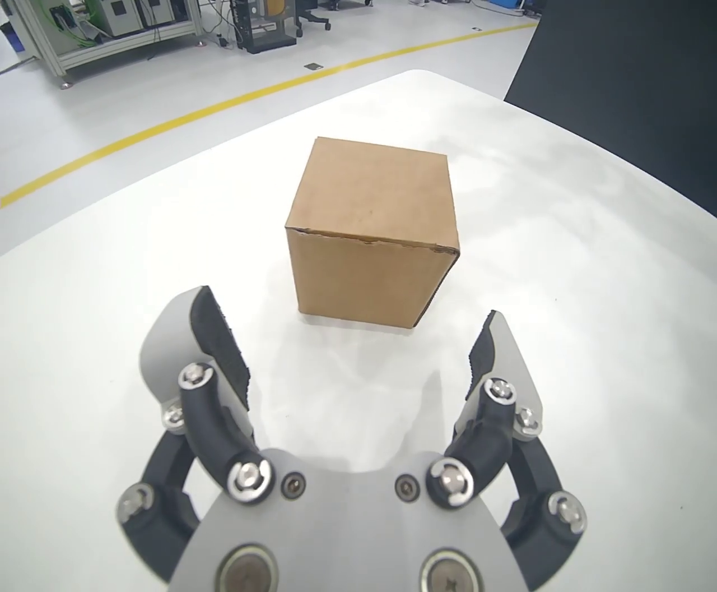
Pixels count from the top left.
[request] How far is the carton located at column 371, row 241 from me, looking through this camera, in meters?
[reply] around 0.125 m
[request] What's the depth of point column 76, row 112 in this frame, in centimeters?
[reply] around 151.1 cm
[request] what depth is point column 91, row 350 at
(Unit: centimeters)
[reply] around 16.7 cm
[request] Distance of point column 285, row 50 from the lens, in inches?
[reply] around 86.7 in
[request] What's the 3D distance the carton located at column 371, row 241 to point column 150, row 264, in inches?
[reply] around 7.3 in
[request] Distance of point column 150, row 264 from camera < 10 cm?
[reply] no
